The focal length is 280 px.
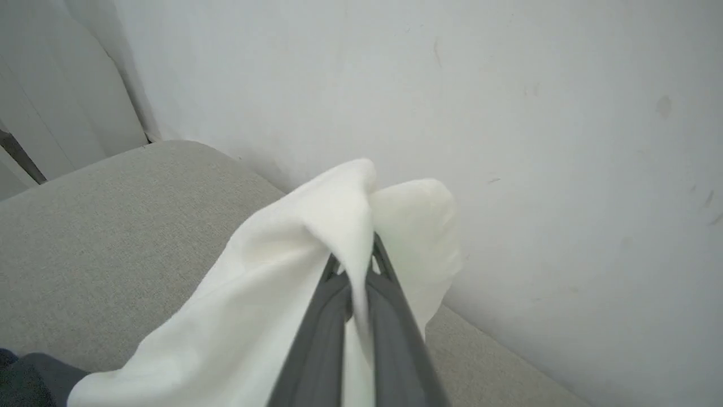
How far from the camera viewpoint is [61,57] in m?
0.661

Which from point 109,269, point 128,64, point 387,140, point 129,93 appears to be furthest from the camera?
point 129,93

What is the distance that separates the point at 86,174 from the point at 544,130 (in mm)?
580

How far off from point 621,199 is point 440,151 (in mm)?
186

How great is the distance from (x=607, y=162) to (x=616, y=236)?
3.40 inches

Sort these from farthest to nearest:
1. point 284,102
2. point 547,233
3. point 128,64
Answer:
point 128,64 > point 284,102 > point 547,233

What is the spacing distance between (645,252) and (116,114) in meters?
1.259

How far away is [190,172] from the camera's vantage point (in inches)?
16.46

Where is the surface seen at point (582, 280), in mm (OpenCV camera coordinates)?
(270, 94, 328)

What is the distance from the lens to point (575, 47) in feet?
0.728

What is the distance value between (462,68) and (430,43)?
4.3 cm

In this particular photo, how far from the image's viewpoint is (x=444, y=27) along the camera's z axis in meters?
0.271

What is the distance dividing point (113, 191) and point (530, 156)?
1.683 ft

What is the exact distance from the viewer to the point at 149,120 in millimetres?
877

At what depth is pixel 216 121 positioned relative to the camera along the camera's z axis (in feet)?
2.076

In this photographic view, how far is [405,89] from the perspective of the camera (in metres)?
0.331

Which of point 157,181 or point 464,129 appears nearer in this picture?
point 464,129

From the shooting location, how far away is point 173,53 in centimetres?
58.1

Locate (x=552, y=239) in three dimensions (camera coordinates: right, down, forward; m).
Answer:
(0.228, 0.044, 0.323)

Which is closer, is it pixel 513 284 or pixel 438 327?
pixel 438 327

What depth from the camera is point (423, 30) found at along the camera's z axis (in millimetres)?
283

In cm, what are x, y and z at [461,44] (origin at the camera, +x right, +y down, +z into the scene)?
(10.1, -15.6, 27.1)

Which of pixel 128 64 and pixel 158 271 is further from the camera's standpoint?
pixel 128 64
